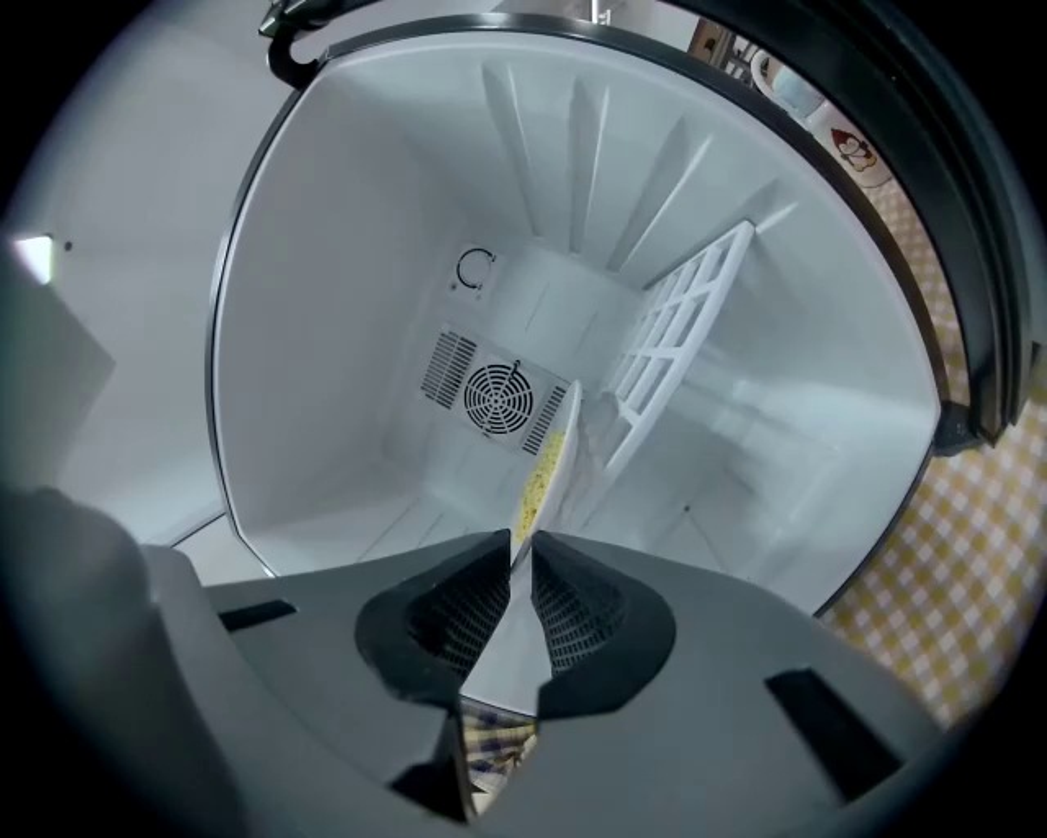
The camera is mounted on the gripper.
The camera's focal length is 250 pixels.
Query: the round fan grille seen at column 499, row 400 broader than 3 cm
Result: yes
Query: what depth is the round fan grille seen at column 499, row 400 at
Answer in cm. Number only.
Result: 28.3
